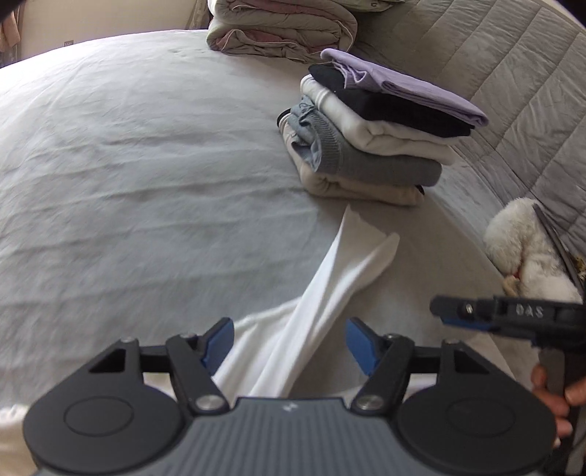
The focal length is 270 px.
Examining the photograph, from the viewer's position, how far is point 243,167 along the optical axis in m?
0.327

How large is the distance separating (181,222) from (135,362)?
0.664ft

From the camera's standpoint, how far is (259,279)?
24.0cm

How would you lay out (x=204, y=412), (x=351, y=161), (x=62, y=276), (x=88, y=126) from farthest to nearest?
1. (x=88, y=126)
2. (x=351, y=161)
3. (x=62, y=276)
4. (x=204, y=412)

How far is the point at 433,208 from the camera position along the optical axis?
0.397 m

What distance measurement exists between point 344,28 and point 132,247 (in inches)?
38.49

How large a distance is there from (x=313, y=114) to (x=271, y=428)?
0.312 meters

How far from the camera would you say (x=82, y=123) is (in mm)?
311

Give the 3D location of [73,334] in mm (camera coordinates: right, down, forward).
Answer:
(-171, 60, 160)

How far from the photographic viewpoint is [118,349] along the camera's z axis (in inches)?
3.15

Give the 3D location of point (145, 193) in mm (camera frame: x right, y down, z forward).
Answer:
(-157, -70, 263)

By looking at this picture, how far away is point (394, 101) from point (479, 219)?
34.7cm

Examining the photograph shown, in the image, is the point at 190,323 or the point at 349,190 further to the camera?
the point at 349,190

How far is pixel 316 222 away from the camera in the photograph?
11.96 inches

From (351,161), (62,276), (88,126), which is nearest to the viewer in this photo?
(62,276)

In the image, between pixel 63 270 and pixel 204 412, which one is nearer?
pixel 204 412

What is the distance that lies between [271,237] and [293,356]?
0.405 feet

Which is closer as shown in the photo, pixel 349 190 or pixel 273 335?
pixel 273 335

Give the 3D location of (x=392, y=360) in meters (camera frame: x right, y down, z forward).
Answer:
(0.033, 0.033, 0.080)

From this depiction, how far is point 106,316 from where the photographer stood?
178 mm

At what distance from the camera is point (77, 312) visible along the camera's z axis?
17.1cm

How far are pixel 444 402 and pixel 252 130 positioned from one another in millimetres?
420

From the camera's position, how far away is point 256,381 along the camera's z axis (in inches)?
7.30
